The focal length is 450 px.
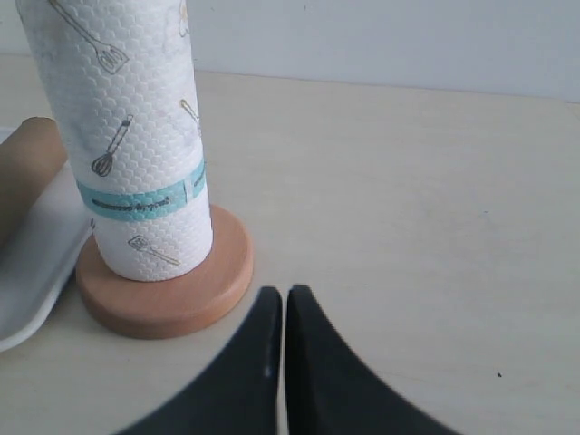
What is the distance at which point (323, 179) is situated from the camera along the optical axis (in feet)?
1.483

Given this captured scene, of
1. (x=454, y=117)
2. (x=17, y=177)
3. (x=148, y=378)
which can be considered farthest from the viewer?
(x=454, y=117)

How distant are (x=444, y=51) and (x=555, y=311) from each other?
0.392 meters

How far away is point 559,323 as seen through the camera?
324 mm

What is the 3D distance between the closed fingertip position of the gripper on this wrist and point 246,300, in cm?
21.5

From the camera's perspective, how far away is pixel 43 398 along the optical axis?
264mm

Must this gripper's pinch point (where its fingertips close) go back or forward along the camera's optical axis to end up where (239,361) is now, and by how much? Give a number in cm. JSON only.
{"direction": "back", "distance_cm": 4.0}

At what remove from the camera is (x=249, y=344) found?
0.085m

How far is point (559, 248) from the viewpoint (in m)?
0.387

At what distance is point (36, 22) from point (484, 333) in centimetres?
32.0

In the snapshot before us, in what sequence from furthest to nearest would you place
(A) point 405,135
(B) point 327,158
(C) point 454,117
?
(C) point 454,117 → (A) point 405,135 → (B) point 327,158

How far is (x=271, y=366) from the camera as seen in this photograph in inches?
3.10

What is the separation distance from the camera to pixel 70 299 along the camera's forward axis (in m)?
0.322

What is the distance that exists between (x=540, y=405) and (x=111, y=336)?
0.274 metres

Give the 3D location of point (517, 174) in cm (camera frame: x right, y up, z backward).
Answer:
(24.1, 2.6, -47.5)

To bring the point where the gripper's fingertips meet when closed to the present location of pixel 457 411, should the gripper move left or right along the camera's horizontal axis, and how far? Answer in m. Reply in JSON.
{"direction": "right", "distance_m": 0.101}

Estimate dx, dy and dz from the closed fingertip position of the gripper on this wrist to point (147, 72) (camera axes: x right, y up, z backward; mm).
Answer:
(-65, 91, -88)

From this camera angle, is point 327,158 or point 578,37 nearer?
point 327,158

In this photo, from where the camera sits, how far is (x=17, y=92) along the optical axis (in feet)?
1.878

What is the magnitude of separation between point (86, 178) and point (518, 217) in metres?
0.367

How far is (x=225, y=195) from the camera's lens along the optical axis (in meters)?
0.425

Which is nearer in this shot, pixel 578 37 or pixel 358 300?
pixel 358 300

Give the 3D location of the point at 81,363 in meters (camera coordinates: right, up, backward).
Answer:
(-0.130, -0.103, -0.283)

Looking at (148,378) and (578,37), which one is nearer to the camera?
(148,378)

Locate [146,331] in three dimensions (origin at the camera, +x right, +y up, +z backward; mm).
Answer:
(-93, -86, -293)

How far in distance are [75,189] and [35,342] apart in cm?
16.3

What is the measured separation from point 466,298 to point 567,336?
6.9 centimetres
